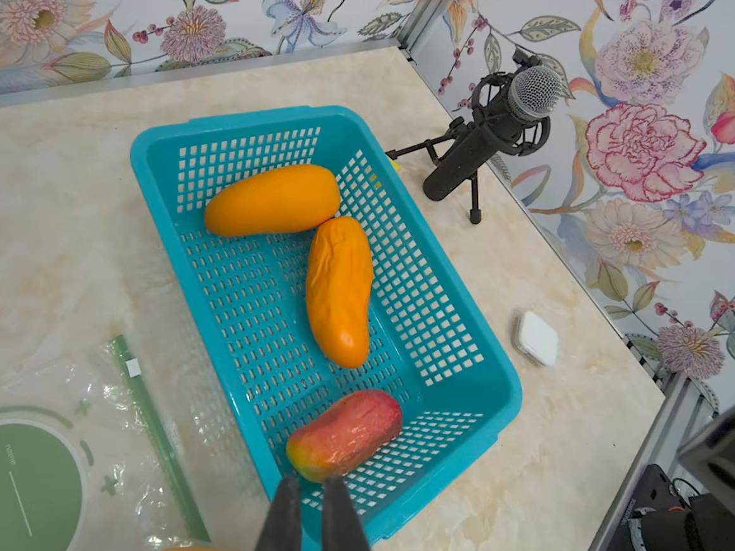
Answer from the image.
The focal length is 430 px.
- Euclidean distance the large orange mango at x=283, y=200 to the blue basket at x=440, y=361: 230 mm
